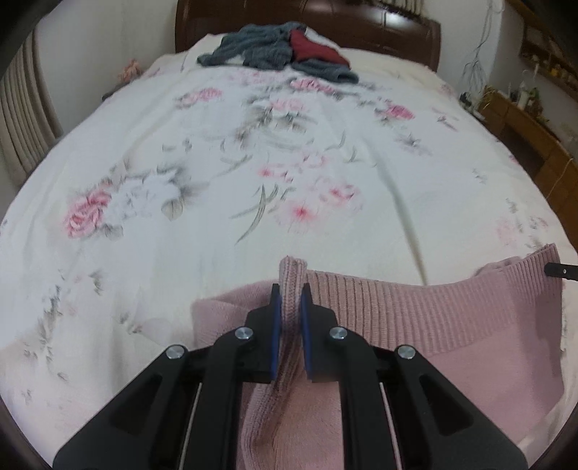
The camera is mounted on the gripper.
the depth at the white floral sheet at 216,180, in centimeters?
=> The white floral sheet at 216,180 sits about 27.0 cm away.
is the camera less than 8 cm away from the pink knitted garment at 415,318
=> No.
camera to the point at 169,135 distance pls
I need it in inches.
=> I'd say 13.2 in.
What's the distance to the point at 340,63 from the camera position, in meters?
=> The camera is 0.624 m from the point at 340,63.
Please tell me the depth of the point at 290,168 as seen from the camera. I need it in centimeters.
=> It's 29.6 cm away.
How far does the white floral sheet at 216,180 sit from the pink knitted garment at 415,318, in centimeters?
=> Best guess: 26.6 cm.
